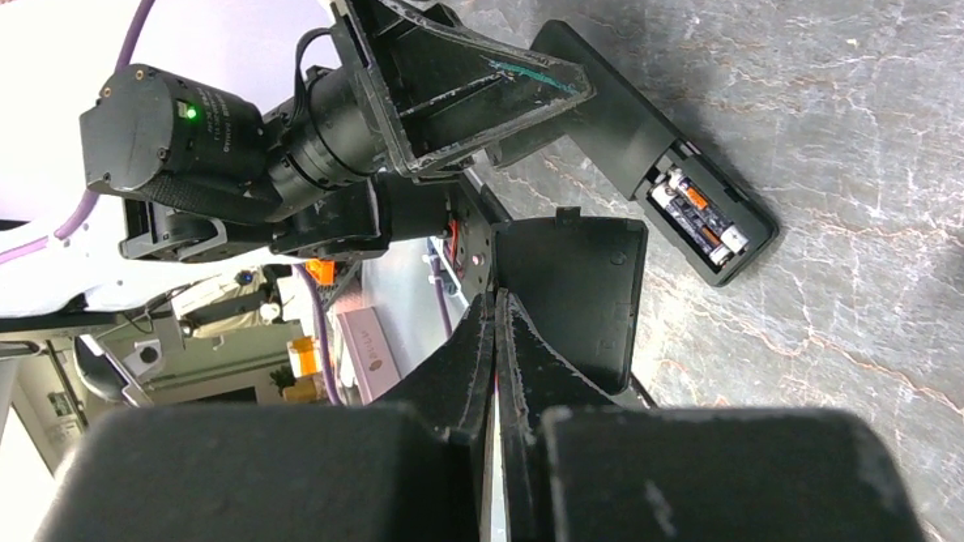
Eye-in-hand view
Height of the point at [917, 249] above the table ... 0 inches
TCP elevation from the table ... 5 inches
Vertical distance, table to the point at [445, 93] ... 4 inches
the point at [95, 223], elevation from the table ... 10 inches
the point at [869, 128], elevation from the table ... 0 inches
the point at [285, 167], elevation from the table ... 6 inches
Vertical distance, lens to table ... 8 inches
